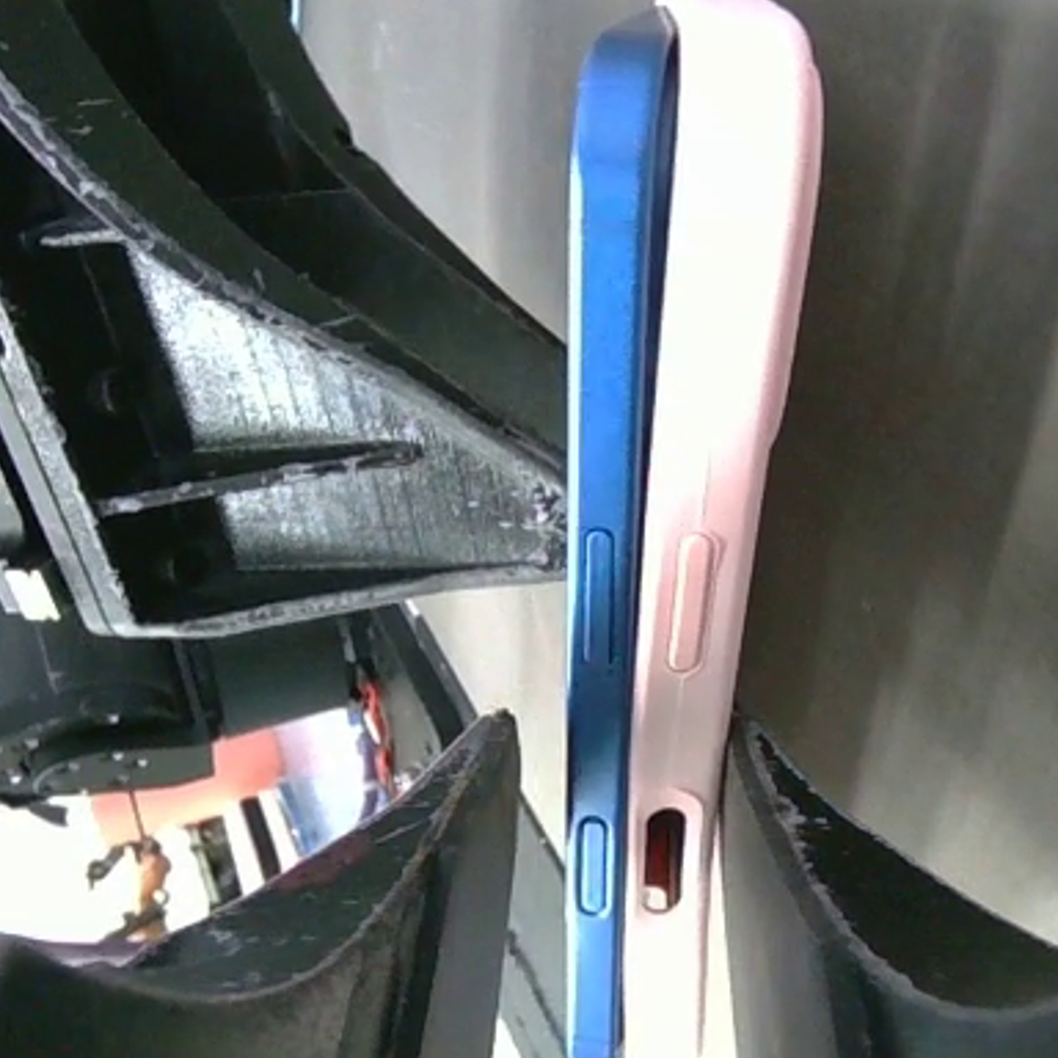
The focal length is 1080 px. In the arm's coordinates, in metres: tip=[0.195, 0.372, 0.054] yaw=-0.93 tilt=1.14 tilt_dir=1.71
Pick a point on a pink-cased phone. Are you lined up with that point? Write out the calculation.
Pink-cased phone: pixel (750, 92)
Where the gripper would land if it went straight down: (846, 674)
Error right in the image ≈ 0.023 m, ignoring height (the point only appears left of the landing spot because of the viewpoint)
Error up in the image ≈ 0.081 m
Image right, in the arm's axes = (cos(yaw), sin(yaw)) = (cos(-0.93), sin(-0.93)) = (0.598, -0.802)
Image up, in the arm's axes = (-sin(yaw), cos(yaw)) = (0.802, 0.598)
Move = error right × image right + error up × image up = 0.023 × (0.598, -0.802) + 0.081 × (0.802, 0.598) = (0.079, 0.030) m
Goal = tip + move = (0.195, 0.372) + (0.079, 0.030) = (0.274, 0.402) m
Distance to move = √(0.079² + 0.030²) = 0.085 m
Lined up (within 0.02 m)? 0.085 ≥ 0.02, so no
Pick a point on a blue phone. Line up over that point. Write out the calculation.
Blue phone: pixel (624, 133)
Where the gripper would land if it went straight down: (846, 674)
Error right in the image ≈ 0.017 m, ignoring height (the point only appears left of the landing spot because of the viewpoint)
Error up in the image ≈ 0.077 m
Image right, in the arm's axes = (cos(yaw), sin(yaw)) = (cos(-0.93), sin(-0.93)) = (0.598, -0.802)
Image up, in the arm's axes = (-sin(yaw), cos(yaw)) = (0.802, 0.598)
Move = error right × image right + error up × image up = 0.017 × (0.598, -0.802) + 0.077 × (0.802, 0.598) = (0.072, 0.032) m
Goal = tip + move = (0.195, 0.372) + (0.072, 0.032) = (0.267, 0.404) m
Distance to move = √(0.072² + 0.032²) = 0.079 m
Already lined up (within 0.02 m)? 0.079 ≥ 0.02, so no
